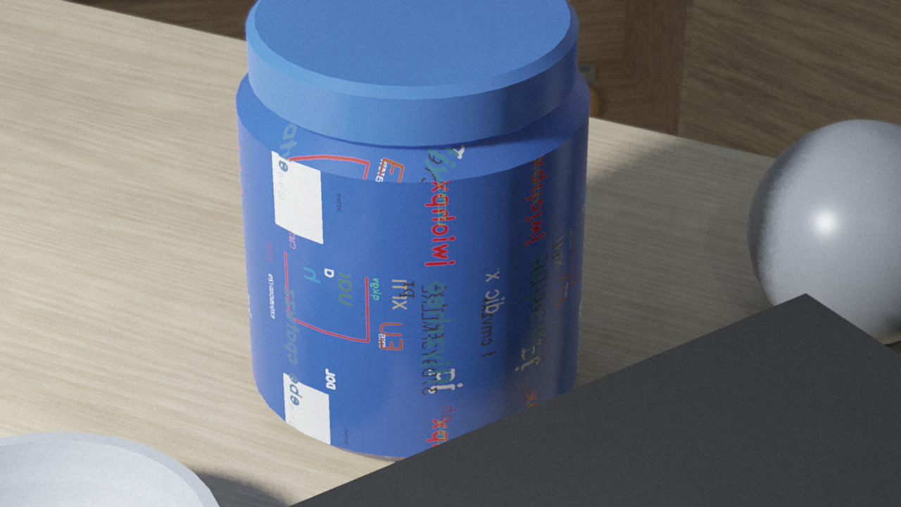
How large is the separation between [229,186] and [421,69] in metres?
0.17

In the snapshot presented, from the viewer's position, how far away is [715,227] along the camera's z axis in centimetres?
55.4

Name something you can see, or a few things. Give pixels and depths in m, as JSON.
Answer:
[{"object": "ball", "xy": [834, 224], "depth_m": 0.471}]

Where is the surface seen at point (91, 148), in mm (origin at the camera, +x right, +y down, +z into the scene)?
(-107, -31, 592)

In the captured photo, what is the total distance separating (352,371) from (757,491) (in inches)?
3.95

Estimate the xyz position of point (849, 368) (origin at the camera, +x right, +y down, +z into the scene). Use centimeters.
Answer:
(8.7, 2.5, 42.9)

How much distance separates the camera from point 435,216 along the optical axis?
0.42 meters

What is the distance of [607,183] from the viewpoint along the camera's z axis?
575mm

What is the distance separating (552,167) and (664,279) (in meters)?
0.11

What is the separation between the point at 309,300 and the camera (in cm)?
44.1

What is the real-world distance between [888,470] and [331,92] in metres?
0.14

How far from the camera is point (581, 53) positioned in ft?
8.11

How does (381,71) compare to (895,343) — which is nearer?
(381,71)

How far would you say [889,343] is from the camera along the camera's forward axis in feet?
1.61

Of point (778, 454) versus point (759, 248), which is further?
point (759, 248)

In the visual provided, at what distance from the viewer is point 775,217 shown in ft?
1.58

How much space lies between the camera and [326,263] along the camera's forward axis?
0.43m

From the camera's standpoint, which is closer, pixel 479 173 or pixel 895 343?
pixel 479 173
